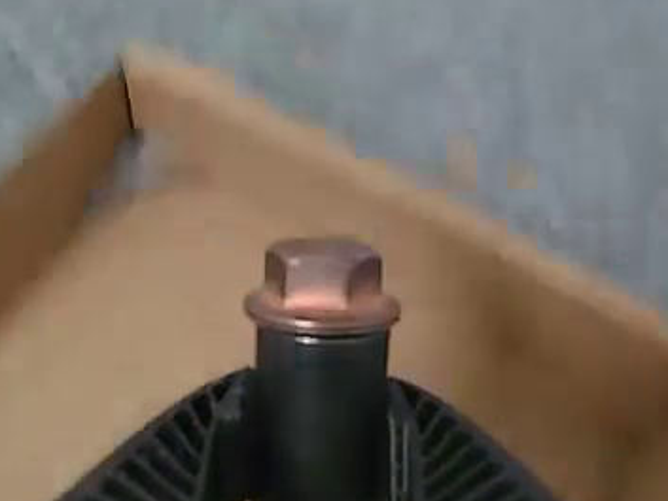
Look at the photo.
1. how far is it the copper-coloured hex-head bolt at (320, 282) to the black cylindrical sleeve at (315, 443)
2.2 cm
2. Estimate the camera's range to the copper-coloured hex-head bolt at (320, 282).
11.7 cm
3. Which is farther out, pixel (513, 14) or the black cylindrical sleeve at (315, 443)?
pixel (513, 14)
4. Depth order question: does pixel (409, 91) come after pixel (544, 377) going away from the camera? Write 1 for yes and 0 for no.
1
